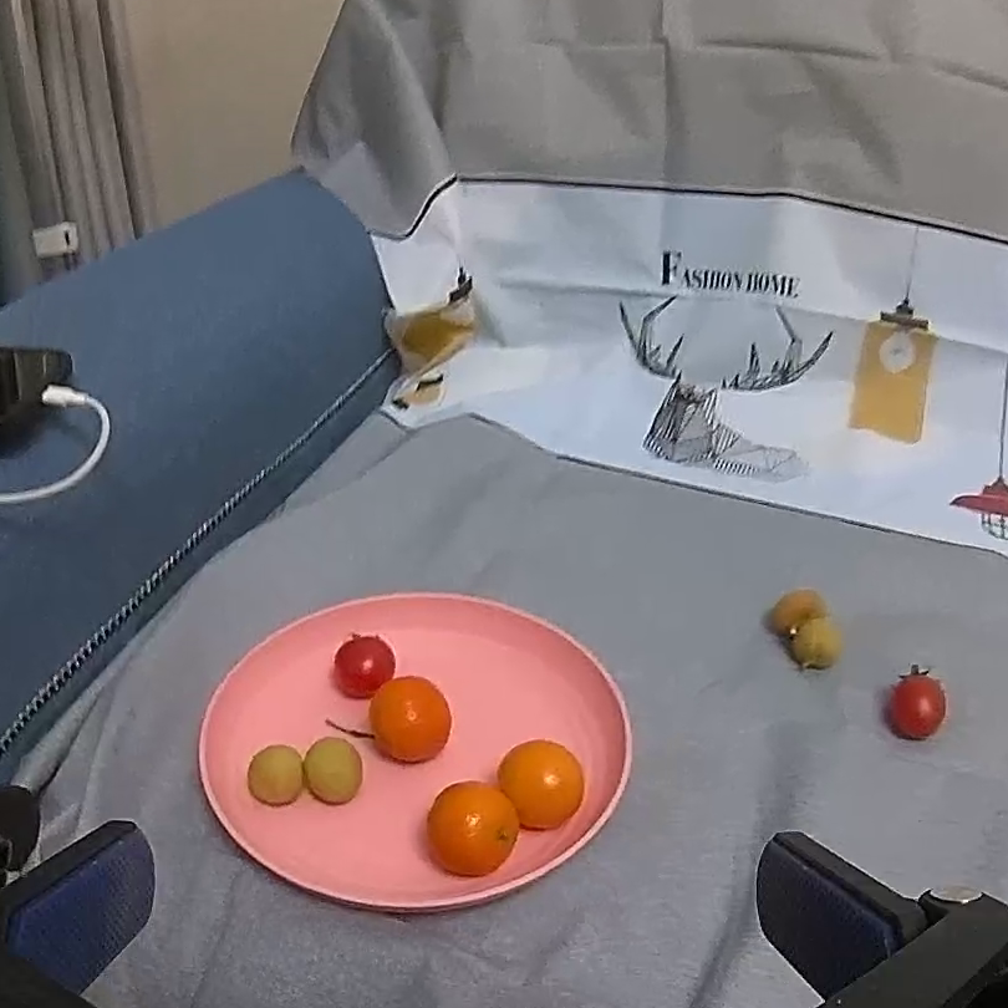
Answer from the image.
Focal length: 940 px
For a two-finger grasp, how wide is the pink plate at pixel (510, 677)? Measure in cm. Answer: Approximately 19.9 cm.
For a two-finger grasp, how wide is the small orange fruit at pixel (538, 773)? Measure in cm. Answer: Approximately 3.4 cm.
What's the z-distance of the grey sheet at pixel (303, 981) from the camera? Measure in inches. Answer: Depth: 13.7 in.
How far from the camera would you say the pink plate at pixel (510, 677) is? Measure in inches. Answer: It's 18.9 in away.
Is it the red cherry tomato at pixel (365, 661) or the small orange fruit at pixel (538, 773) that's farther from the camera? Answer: The red cherry tomato is deeper.
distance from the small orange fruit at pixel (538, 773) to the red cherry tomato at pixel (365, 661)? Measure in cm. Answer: approx 11.7 cm
